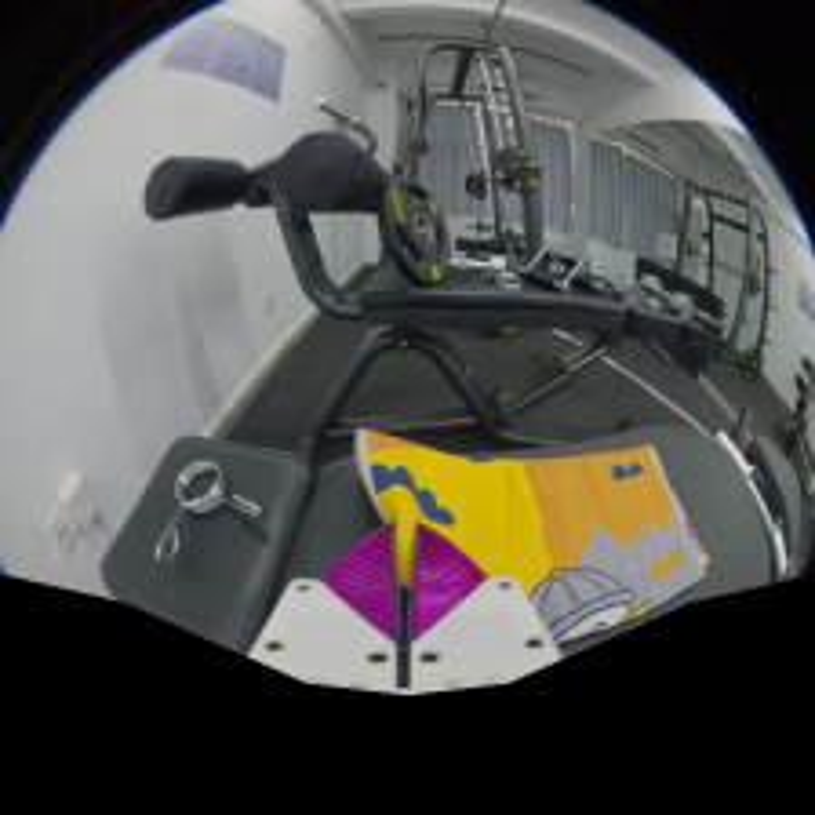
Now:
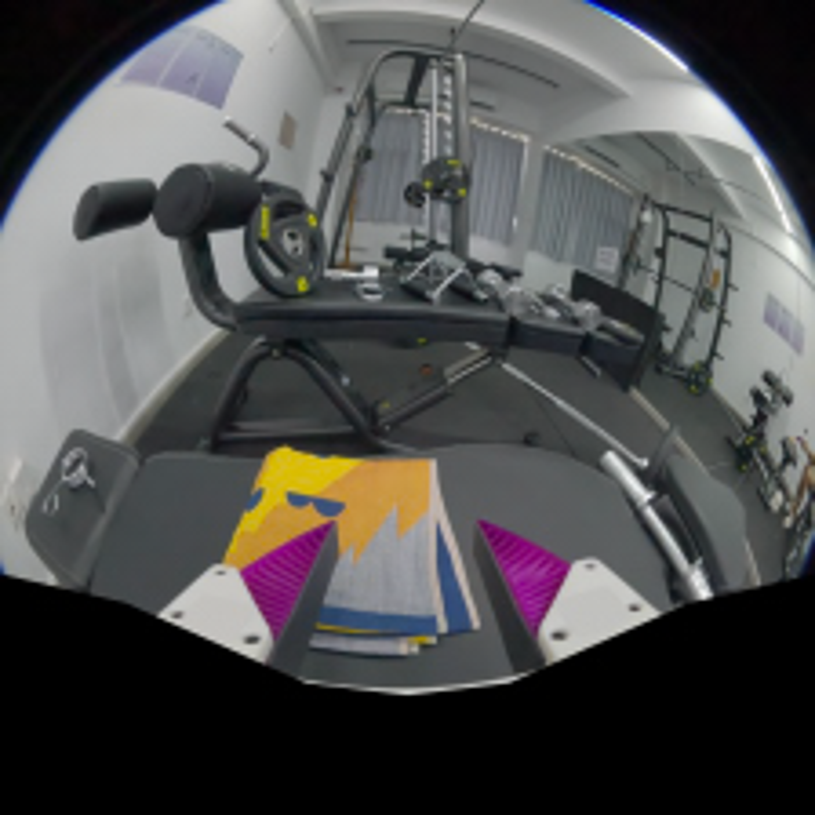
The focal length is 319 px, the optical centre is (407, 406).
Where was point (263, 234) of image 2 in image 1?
[399, 218]
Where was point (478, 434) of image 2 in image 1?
[578, 423]
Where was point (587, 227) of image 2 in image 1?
[639, 212]
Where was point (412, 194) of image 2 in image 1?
[474, 185]
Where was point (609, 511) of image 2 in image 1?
[736, 479]
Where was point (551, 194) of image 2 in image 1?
[602, 181]
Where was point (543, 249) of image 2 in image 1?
[601, 235]
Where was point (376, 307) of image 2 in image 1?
[515, 296]
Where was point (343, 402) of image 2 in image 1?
[469, 393]
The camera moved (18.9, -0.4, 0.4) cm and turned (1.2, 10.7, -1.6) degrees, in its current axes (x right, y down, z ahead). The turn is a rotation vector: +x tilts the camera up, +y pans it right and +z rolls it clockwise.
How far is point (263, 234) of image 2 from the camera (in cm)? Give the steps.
Same point in image 1: (399, 218)
Lens distortion: too large to triangulate
Depth ≈ 54.3 cm
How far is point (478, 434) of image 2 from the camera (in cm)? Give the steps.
Same point in image 1: (578, 423)
Lens distortion: too large to triangulate
Depth ≈ 135.0 cm
